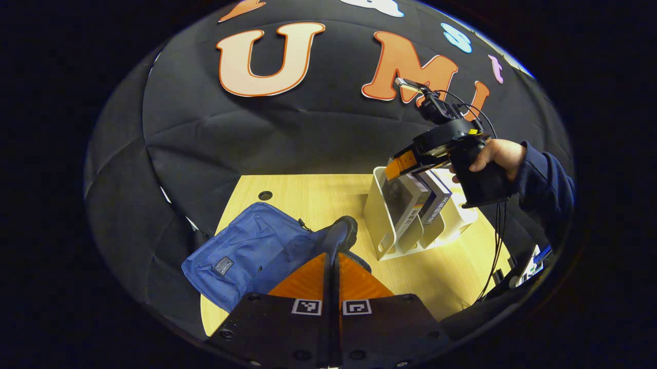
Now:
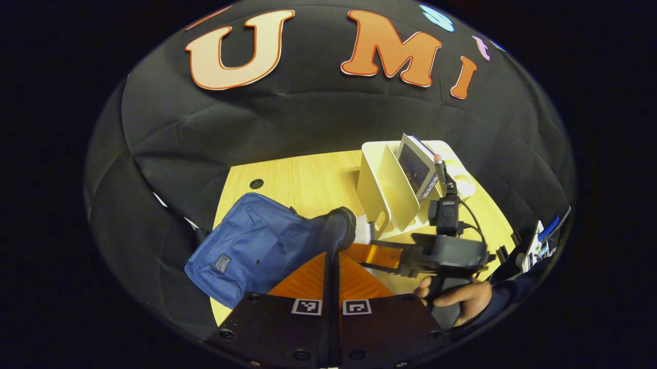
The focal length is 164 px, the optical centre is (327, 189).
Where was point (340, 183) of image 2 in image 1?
[347, 205]
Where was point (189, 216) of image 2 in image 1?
[191, 216]
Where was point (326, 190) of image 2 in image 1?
[333, 211]
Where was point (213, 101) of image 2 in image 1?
[235, 107]
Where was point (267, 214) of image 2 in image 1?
[275, 224]
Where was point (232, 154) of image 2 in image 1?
[245, 162]
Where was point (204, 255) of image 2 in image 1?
[204, 256]
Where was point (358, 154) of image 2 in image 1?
[368, 178]
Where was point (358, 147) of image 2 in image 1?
[369, 171]
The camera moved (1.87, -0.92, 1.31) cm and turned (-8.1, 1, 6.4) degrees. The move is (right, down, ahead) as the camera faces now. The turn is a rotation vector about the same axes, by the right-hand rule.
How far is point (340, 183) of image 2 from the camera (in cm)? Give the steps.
In image 1: (347, 205)
Lens distortion: small
Without the rotation = (347, 205) rotated by (8.1, -1, -6.4) degrees = (344, 180)
Parallax in x = 344 - 340 = 4 px, too small to triangulate
Depth by eye ≈ 59.3 cm
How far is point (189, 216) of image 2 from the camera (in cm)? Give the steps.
In image 1: (191, 216)
Lens distortion: too large to triangulate
Depth by eye ≈ 61.7 cm
